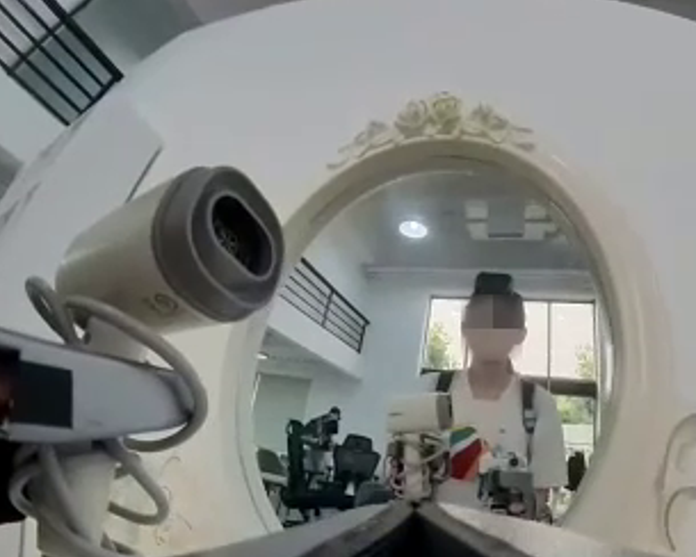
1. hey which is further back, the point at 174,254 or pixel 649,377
pixel 649,377
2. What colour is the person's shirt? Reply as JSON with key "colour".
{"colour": "white"}
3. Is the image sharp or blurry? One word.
Blurry
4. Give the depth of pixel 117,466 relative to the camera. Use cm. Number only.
13.7
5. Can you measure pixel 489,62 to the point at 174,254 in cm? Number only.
68.4
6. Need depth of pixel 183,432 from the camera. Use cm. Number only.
15.3
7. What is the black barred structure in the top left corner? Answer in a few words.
a metal railing
